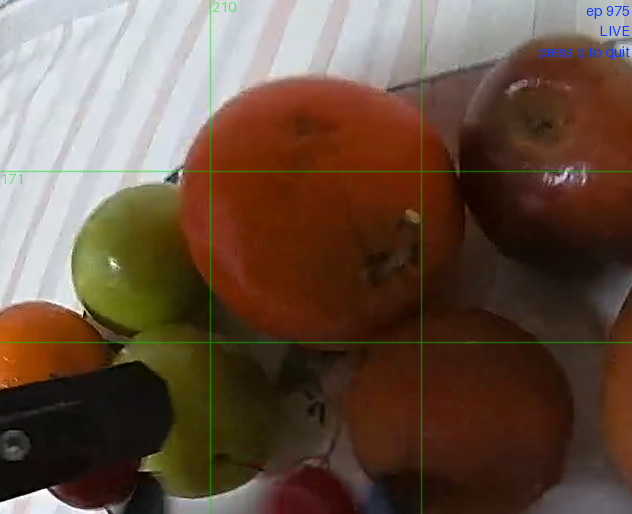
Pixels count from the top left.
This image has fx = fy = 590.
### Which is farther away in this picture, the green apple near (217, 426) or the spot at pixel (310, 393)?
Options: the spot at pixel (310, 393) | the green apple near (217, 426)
the spot at pixel (310, 393)

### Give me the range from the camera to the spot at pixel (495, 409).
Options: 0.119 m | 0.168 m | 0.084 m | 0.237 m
0.119 m

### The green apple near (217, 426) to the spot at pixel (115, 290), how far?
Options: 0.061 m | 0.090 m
0.061 m

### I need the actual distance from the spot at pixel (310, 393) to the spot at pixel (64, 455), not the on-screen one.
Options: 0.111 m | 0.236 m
0.111 m

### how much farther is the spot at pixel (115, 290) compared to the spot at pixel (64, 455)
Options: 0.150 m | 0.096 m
0.096 m

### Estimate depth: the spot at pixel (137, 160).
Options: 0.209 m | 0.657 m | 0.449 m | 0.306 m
0.306 m

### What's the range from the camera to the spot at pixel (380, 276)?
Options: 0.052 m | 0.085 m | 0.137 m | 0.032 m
0.137 m

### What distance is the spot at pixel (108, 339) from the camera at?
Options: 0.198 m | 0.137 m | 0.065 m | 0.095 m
0.198 m

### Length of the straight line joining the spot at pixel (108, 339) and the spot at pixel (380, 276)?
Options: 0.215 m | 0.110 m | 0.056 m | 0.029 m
0.110 m

